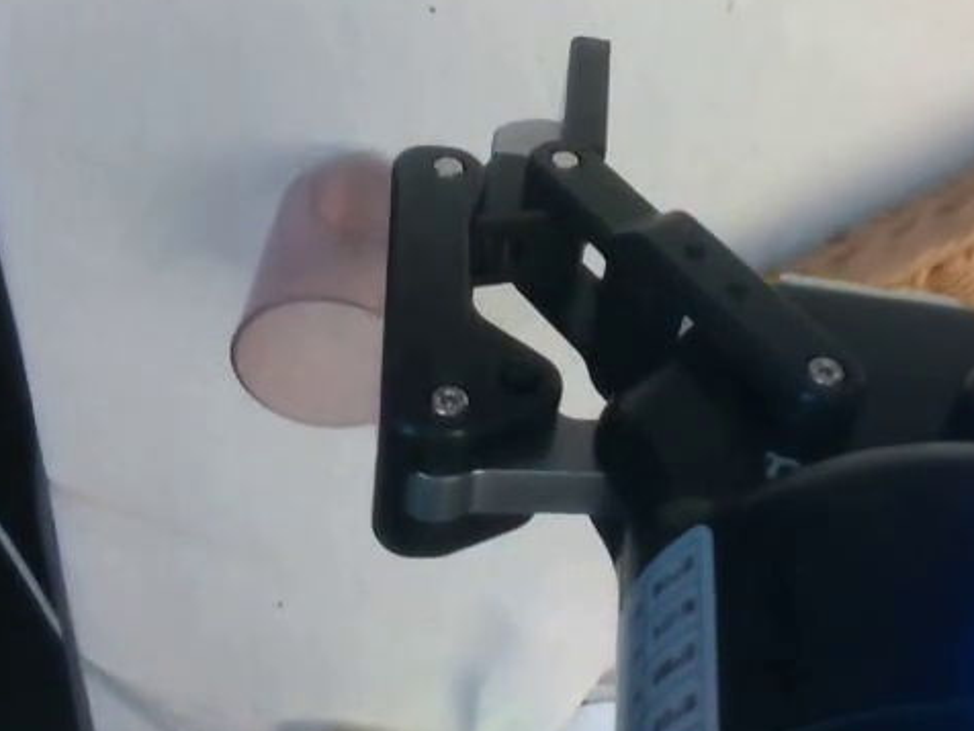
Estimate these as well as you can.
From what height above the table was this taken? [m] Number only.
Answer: 0.430
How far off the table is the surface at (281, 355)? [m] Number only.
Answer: 0.100
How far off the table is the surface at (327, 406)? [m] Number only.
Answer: 0.100
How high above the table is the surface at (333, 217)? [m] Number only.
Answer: 0.047
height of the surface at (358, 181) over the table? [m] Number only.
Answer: 0.016
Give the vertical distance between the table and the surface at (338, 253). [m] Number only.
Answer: 0.073
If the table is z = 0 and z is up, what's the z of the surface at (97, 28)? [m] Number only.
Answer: 0.000
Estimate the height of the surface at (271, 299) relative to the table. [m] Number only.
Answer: 0.095
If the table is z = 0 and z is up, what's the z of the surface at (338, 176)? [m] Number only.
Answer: 0.015
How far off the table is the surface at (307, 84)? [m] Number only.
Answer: 0.000
